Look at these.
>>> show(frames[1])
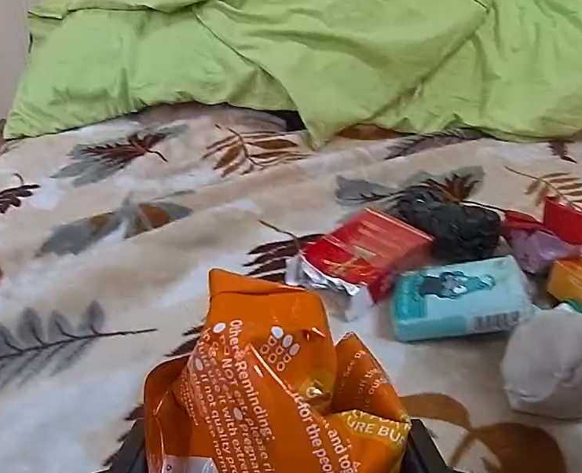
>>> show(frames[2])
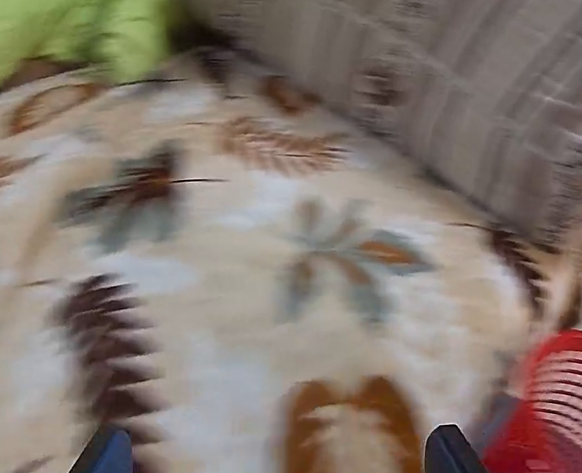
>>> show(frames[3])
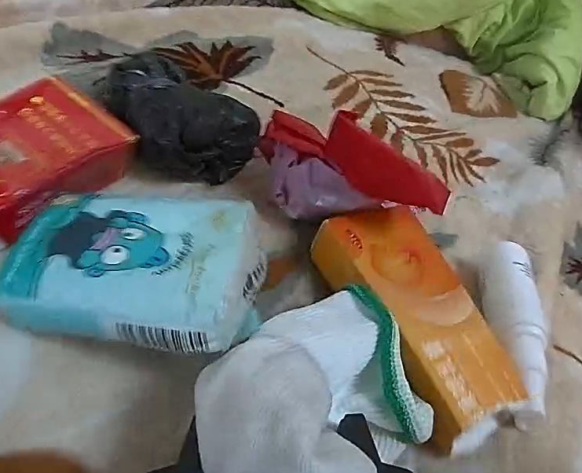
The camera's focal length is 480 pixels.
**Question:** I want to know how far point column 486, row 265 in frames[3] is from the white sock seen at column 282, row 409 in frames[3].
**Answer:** 17.2 cm

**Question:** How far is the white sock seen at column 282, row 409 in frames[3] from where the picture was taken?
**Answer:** 9.6 cm

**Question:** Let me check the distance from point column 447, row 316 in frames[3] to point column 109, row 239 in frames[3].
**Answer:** 12.2 cm

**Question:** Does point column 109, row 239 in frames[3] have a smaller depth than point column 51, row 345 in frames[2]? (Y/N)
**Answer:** Y

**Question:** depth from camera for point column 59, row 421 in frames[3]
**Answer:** 11.8 cm

